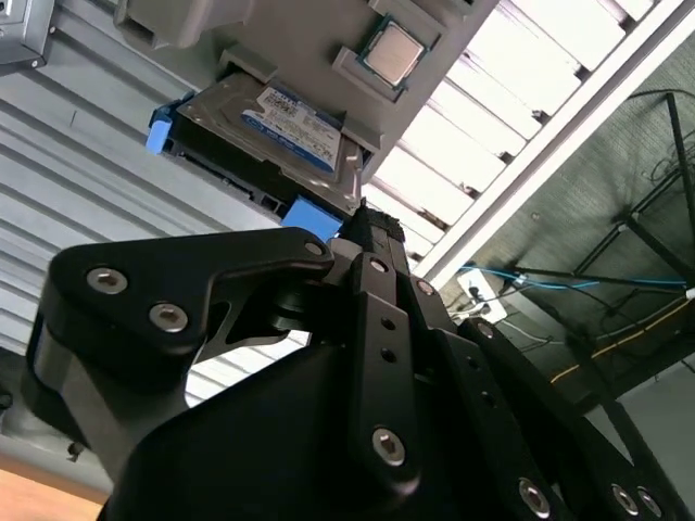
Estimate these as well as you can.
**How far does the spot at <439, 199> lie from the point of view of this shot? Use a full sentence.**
Measured from the camera, the spot at <439, 199> is 383 millimetres away.

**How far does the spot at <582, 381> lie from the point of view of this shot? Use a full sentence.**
Measured from the camera, the spot at <582, 381> is 1652 millimetres away.

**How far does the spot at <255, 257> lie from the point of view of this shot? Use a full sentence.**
Measured from the camera, the spot at <255, 257> is 97 millimetres away.

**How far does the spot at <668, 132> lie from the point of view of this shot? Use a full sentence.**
Measured from the camera, the spot at <668, 132> is 1151 millimetres away.

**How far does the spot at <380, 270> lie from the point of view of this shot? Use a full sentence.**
Measured from the camera, the spot at <380, 270> is 122 millimetres away.

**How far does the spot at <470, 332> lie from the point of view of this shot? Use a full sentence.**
Measured from the camera, the spot at <470, 332> is 116 millimetres away.

